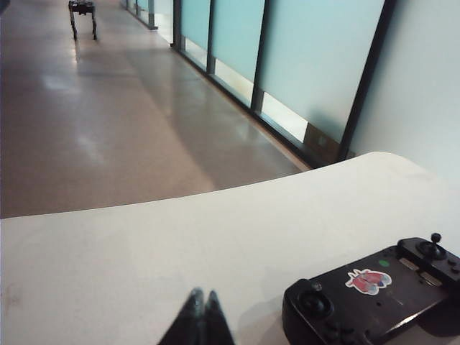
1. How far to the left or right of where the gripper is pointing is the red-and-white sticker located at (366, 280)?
0.140 meters right
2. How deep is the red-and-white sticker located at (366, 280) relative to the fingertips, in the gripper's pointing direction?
0.175 meters
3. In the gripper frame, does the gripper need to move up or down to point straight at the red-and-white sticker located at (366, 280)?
down
